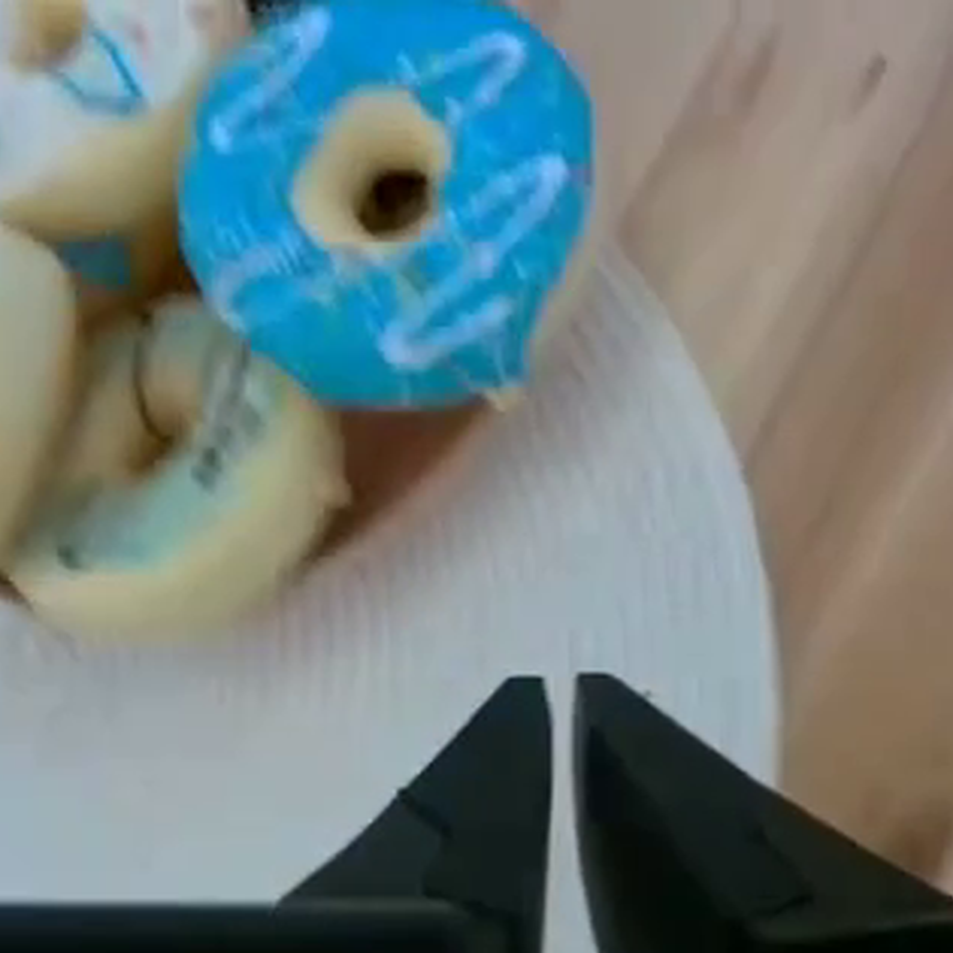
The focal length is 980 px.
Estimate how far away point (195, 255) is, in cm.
18.7
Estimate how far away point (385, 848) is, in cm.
6.7
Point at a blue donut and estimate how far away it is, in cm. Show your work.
Location: (379, 198)
Edge pixels: (180, 204), (591, 204)
Size in pixels = 591 - 180 = 411 px
Real size: about 7.8 cm
Distance from the camera = focal length * real size / size in pixels = 980 * 7.8 / 411 = 18.6 cm
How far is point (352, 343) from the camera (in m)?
0.183
